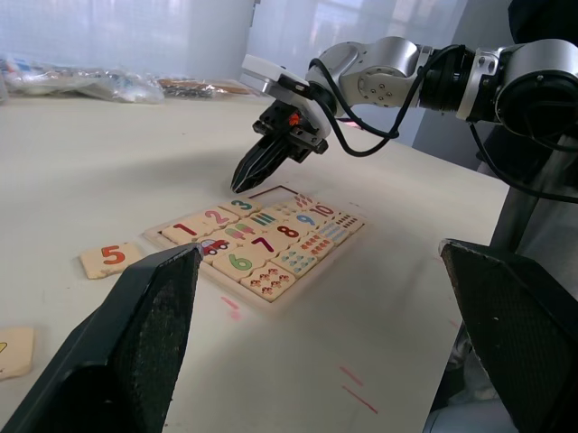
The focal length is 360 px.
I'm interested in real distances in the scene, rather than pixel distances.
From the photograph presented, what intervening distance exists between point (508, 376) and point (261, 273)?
0.203m

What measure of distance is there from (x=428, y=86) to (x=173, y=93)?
1.766 feet

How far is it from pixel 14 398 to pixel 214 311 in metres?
0.103

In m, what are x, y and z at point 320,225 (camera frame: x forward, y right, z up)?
(0.355, 0.031, -0.009)

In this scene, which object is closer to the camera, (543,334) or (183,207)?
(543,334)

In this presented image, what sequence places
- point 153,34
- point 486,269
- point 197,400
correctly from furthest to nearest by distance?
point 153,34 > point 197,400 > point 486,269

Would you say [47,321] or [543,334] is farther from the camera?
[47,321]

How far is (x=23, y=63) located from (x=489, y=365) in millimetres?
667

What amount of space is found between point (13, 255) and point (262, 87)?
223mm

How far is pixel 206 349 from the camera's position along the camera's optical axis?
198mm

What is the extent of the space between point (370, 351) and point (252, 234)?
139 mm

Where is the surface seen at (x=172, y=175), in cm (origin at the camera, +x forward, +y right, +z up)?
(38.6, -12.5, 4.5)

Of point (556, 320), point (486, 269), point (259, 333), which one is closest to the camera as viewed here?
point (556, 320)

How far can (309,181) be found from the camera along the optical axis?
1.535 feet

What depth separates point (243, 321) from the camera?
22.3 centimetres

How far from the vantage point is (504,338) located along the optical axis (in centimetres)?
7.3

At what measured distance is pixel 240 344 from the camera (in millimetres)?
207

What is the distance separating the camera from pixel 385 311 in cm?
26.5

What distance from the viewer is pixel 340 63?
365 millimetres

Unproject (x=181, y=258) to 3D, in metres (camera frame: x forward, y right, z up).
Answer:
(0.086, -0.026, -0.010)

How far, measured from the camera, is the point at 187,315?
3.52 inches

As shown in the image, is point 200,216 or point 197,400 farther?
point 200,216

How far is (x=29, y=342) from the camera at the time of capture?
0.174 m
